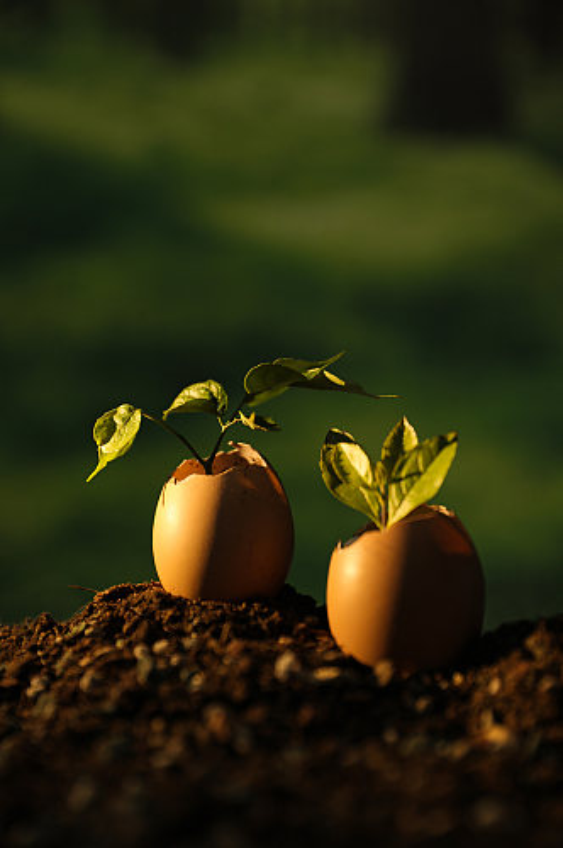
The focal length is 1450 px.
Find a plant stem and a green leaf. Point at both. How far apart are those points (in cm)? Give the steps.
Plant stem: pixel (221, 436), depth ≈ 44.7 cm
Green leaf: pixel (297, 379), depth ≈ 43.6 cm
Offset across the image ≈ 2.9 cm
Depth offset = 44.7 - 43.6 = 1.1 cm
Straight-line distance = √(offset across the image² + depth offset²) = √(2.9² + 1.1²) = 3.1 cm
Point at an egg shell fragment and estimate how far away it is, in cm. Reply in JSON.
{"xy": [407, 592], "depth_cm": 40.0}
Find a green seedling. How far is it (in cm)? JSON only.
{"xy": [216, 406], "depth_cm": 44.7}
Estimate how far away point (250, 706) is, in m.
0.386
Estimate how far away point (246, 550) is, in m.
0.435
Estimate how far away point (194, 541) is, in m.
0.434
